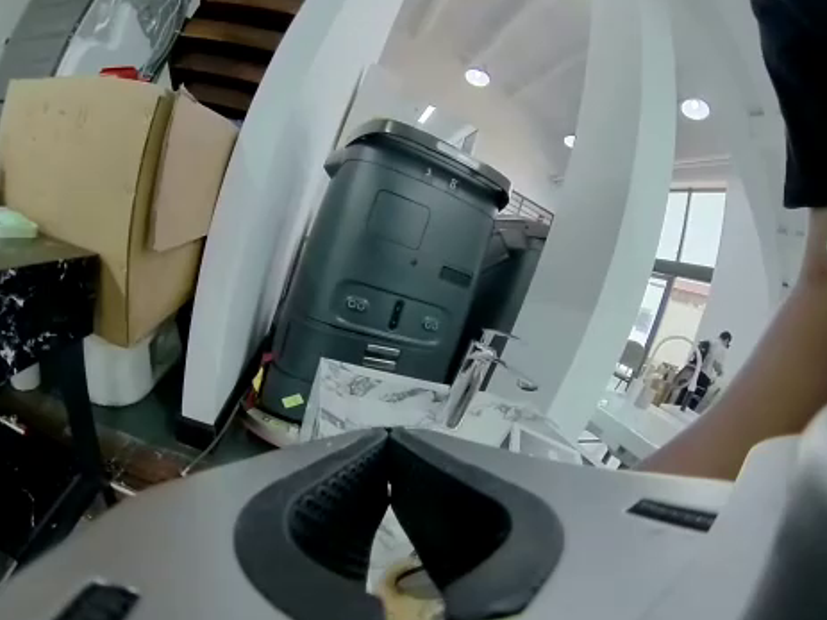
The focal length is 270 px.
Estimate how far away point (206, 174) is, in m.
0.450
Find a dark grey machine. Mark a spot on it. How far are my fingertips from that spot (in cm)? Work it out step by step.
Where the fingertips would meet: at (402, 421), depth ≈ 11.0 cm
Dark grey machine: at (383, 284), depth ≈ 72.6 cm
Ahead = object depth - fingertip depth = 72.6 - 11.0 = 61.6 cm
Right of the fingertips ≈ -1.1 cm
Down from the fingertips ≈ -8.6 cm
Total distance = √(ahead² + right² + down²) = √(61.6² + (-1.1)² + (-8.6)²) = 62.2 cm
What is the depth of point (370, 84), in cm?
152.1
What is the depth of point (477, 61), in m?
4.073
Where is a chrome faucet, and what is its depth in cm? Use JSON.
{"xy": [483, 354], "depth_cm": 39.0}
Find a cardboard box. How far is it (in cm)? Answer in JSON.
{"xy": [154, 138], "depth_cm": 29.5}
